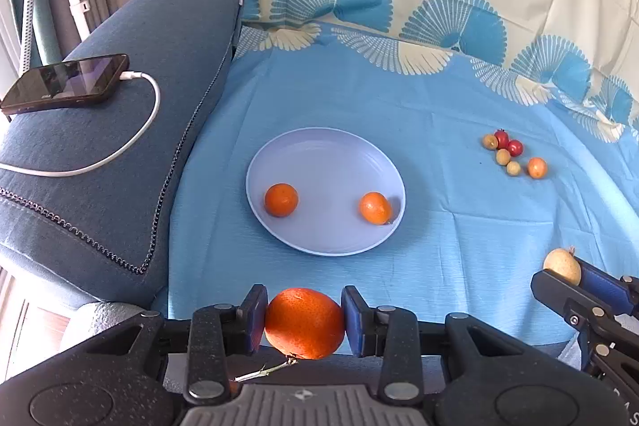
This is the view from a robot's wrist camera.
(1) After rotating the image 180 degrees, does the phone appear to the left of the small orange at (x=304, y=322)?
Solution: no
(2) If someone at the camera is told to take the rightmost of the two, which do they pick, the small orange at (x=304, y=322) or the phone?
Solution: the small orange
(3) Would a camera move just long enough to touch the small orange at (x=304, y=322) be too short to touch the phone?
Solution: yes
